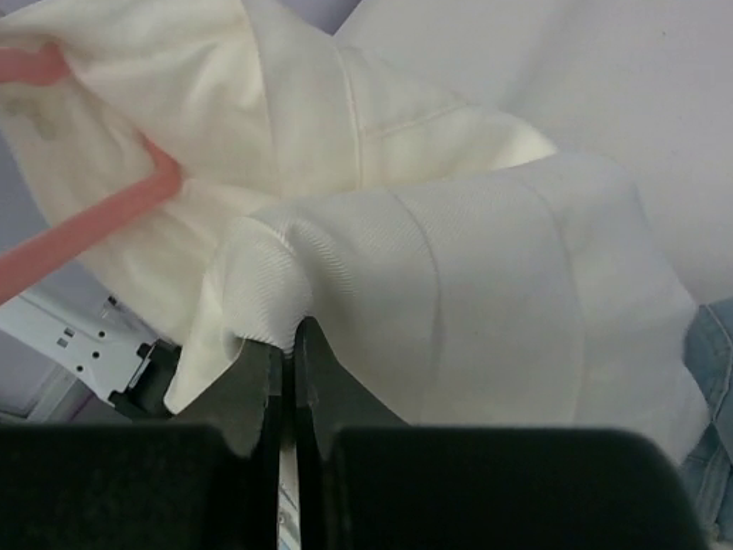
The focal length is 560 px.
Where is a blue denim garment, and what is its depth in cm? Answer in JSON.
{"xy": [713, 343], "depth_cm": 31.6}
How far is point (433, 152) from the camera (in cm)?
21.3
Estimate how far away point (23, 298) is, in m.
0.46
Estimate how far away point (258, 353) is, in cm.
11.2
